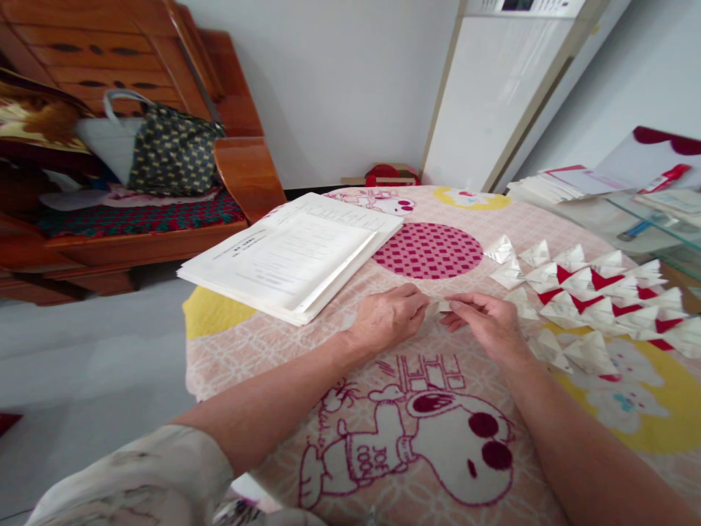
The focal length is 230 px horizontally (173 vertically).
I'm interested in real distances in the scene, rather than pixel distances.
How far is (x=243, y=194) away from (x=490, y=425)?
869 mm

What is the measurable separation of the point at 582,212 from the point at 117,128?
164.7cm

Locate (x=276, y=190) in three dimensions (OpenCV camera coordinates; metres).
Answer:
(-0.218, -0.295, 0.773)

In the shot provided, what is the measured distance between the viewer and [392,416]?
250 mm

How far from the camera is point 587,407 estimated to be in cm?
22.8

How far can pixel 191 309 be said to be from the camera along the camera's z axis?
38.6 cm

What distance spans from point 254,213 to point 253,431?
0.759m

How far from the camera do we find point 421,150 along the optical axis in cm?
123.6

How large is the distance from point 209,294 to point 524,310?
1.660 ft

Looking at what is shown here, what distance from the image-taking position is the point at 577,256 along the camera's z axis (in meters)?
0.393

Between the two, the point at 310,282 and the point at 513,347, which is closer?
the point at 513,347

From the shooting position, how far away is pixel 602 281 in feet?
1.249

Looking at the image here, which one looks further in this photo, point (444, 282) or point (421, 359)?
point (444, 282)

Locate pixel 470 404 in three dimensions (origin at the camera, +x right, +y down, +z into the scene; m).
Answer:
(0.146, 0.226, 0.248)

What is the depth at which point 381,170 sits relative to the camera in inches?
51.74

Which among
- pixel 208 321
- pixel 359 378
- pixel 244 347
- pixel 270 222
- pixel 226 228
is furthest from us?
pixel 226 228

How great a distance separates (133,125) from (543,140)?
164.4cm

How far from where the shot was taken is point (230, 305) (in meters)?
0.383

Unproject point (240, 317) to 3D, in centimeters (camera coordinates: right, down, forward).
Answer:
(-15.7, 10.8, 36.5)

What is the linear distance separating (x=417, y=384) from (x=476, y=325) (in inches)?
4.85

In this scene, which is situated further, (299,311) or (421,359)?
(299,311)

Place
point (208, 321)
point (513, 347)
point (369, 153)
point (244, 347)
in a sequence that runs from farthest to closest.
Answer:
1. point (369, 153)
2. point (208, 321)
3. point (244, 347)
4. point (513, 347)

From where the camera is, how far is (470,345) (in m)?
0.302
